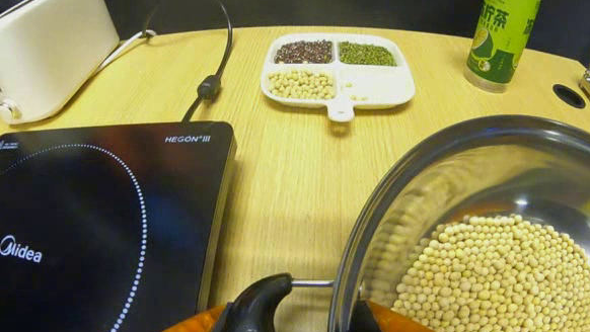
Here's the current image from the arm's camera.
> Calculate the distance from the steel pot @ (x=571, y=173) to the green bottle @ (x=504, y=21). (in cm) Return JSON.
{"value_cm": 18.7}
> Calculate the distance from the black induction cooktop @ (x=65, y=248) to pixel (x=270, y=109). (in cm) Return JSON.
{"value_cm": 21.8}
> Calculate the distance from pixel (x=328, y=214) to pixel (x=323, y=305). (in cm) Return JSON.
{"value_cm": 7.1}
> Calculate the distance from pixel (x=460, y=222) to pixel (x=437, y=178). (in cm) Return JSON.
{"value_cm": 5.7}
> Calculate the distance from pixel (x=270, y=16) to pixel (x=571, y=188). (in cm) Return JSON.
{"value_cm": 51.0}
